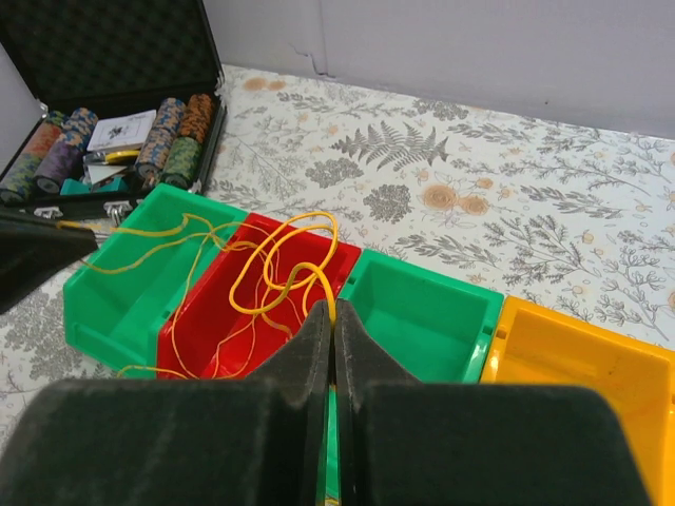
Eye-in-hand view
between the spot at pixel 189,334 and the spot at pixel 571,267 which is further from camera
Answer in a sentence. The spot at pixel 571,267 sits farther back.
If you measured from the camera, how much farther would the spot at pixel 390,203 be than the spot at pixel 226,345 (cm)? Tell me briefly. Roughly 8.6 cm farther from the camera.
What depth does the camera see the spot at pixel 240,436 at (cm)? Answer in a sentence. That's 3.2 cm.
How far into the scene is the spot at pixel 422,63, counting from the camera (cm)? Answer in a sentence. The spot at pixel 422,63 sits about 58.5 cm away.
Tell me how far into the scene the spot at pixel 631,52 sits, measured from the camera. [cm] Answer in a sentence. Its depth is about 46.4 cm.
